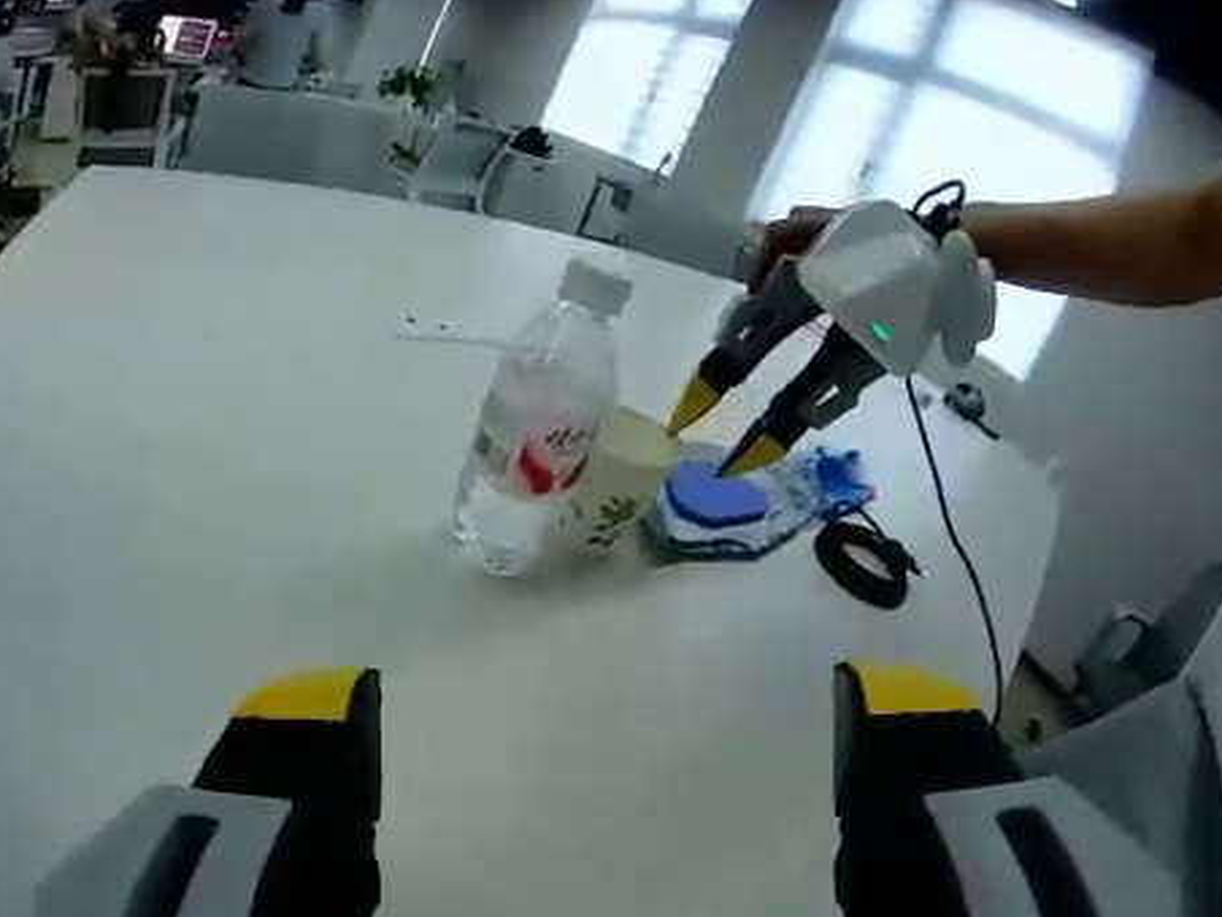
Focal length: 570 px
[INFO] the bottle at (x=552, y=388) width: 0.054 meters.
[INFO] line length the bottle at (x=552, y=388) to the paper cup at (x=631, y=461): 0.080 meters.
[INFO] the paper cup at (x=631, y=461) camera distance: 0.319 meters.
